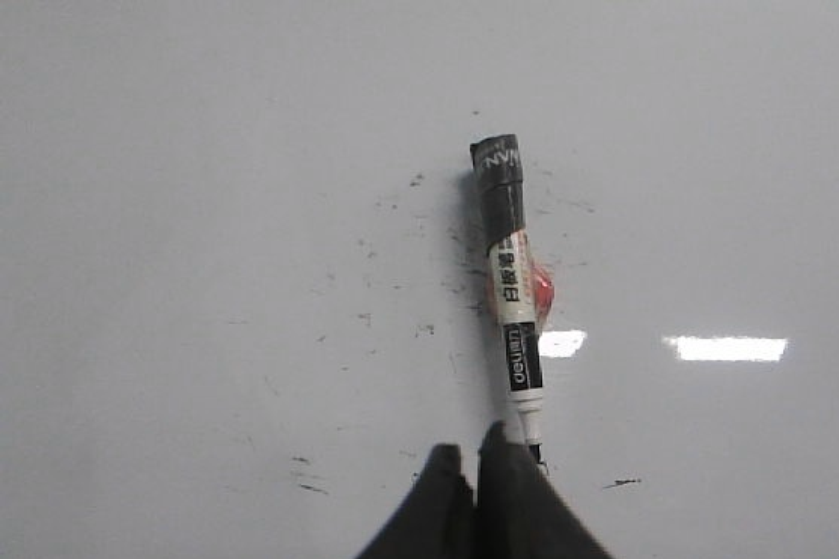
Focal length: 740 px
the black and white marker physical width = 1.6 cm
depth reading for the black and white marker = 30.0 cm
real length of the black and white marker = 13.2 cm
